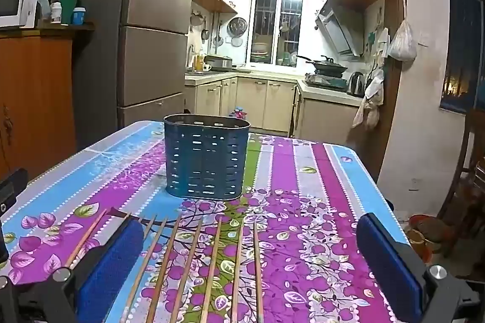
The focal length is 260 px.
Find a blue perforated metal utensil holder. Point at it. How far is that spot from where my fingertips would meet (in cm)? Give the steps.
Where the fingertips would meet: pixel (252, 219), depth ~ 12.9 cm
Blue perforated metal utensil holder: pixel (205, 148), depth ~ 43.6 cm
Ahead = object depth - fingertip depth = 43.6 - 12.9 = 30.7 cm
Right of the fingertips ~ -7.8 cm
Down from the fingertips ~ -3.6 cm
Straight-line distance = sqrt(ahead**2 + right**2 + down**2) = sqrt(30.7**2 + (-7.8)**2 + (-3.6)**2) = 31.9 cm
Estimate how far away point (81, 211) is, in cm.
37.4
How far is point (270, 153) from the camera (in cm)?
72.8
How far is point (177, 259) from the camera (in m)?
0.32
